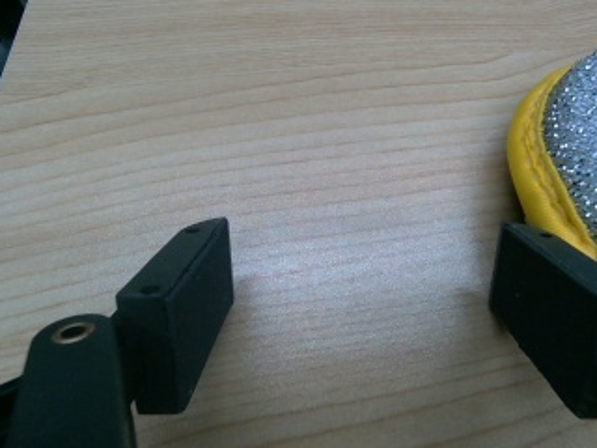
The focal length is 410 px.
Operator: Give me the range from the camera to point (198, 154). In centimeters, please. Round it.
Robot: Roughly 13 centimeters from the viewpoint.
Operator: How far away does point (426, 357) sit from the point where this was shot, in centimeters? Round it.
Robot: About 10 centimeters.
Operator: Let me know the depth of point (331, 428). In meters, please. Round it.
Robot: Around 0.10 meters.
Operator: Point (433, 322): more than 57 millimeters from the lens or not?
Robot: yes
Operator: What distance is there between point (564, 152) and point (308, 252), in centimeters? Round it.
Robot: The distance is about 7 centimeters.
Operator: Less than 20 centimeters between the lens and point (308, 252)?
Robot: yes
